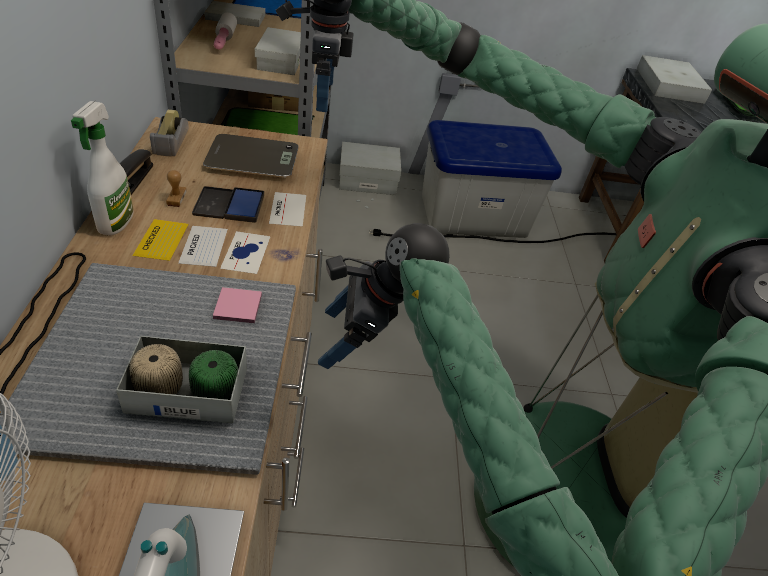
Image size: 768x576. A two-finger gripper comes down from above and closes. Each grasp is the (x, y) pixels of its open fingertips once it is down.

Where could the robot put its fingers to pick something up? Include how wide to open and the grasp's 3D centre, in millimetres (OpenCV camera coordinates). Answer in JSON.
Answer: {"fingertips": [[214, 303], [262, 309]], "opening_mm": 90, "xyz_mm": [-275, 35, 1092]}

